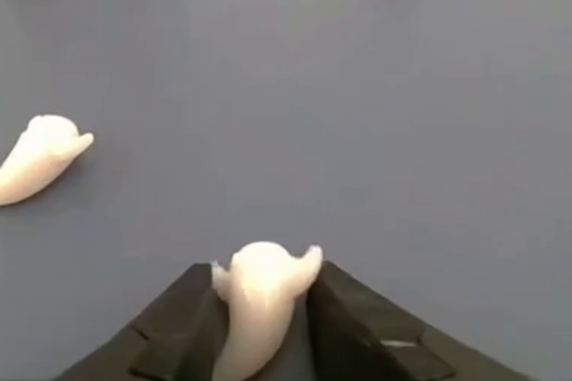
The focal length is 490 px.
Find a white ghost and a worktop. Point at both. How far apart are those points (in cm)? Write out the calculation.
White ghost: at (259, 308), depth ≈ 8.9 cm
Worktop: at (486, 121), depth ≈ 12.5 cm
Difference across the image ≈ 7.4 cm
Depth difference = 12.5 − 8.9 = 3.6 cm
Total distance = √(difference across the image² + depth difference²) = √(7.4² + 3.6²) = 8.2 cm
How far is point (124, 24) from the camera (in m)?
0.155
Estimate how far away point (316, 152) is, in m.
0.122
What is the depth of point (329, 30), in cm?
14.8
